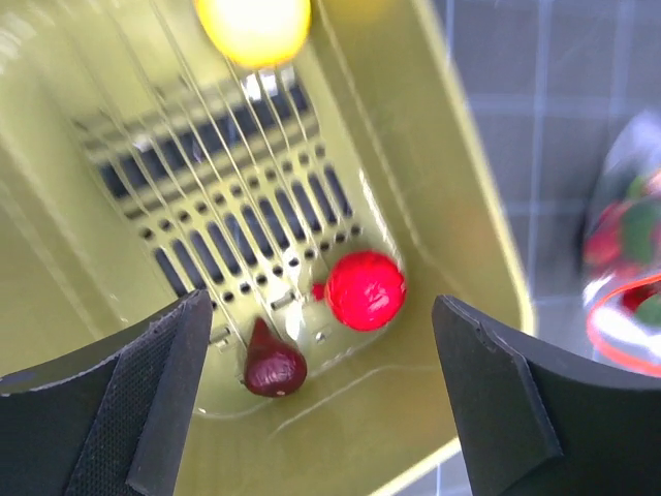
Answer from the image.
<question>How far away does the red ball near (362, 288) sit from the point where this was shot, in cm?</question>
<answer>Around 31.5 centimeters.</answer>
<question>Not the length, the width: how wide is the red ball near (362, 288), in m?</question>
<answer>Around 0.065 meters.</answer>
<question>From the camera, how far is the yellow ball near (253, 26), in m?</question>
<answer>Around 0.268 meters.</answer>
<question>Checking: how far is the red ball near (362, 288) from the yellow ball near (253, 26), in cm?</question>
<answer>Around 20.0 centimeters.</answer>
